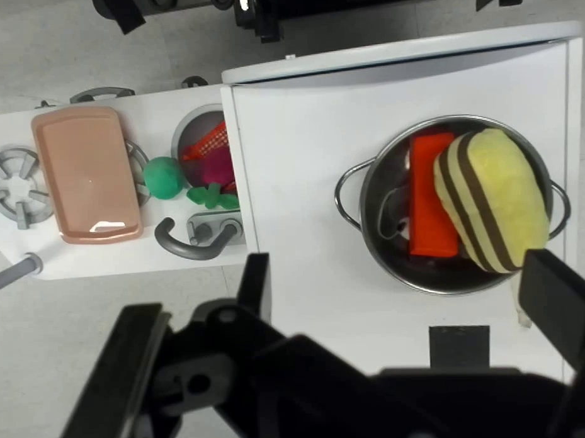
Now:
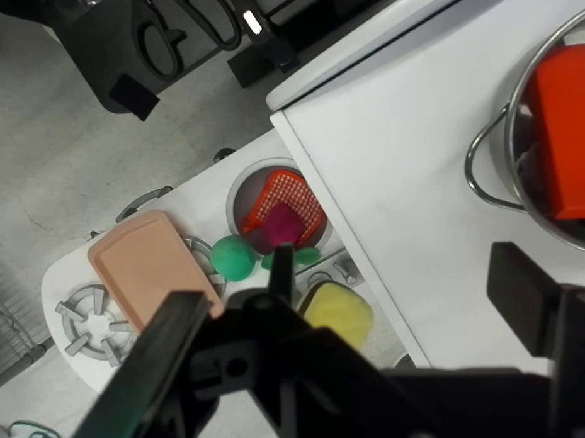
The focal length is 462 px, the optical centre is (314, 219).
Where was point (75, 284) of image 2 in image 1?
[9, 142]
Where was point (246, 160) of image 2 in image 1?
[208, 98]
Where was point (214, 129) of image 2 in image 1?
[196, 52]
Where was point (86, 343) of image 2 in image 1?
[1, 199]
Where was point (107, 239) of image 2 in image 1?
[56, 115]
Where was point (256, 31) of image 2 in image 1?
[243, 8]
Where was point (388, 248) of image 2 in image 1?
[271, 222]
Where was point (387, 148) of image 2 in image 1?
[298, 148]
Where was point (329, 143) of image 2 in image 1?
[257, 126]
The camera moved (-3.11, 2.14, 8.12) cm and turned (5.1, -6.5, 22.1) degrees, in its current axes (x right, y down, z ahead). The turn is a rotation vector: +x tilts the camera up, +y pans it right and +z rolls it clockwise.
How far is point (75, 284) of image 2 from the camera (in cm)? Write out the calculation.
Same point in image 1: (9, 142)
Lens distortion: small
With the camera's turn undone = (9, 142) rotated by (-5.1, 6.5, -22.1) degrees = (80, 289)
Parallax in x = 80 - 75 = 5 px, too small to triangulate
Depth by eye ~ 78.2 cm
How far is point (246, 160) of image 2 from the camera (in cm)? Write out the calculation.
Same point in image 1: (208, 98)
Lens distortion: small
With the camera's turn undone = (208, 98) rotated by (-5.1, 6.5, -22.1) degrees = (234, 179)
Parallax in y = 179 - 160 = 19 px
Pixels from centre = 179 - 219 = -40 px
Depth = (focal length * move down - pixels from centre * move ahead) / parallax = (462 * 2.14 - (-40) * 8.12) / 19 = (988.68 - (-324.8)) / 19 = 1313.48 / 19 = 69.1 cm
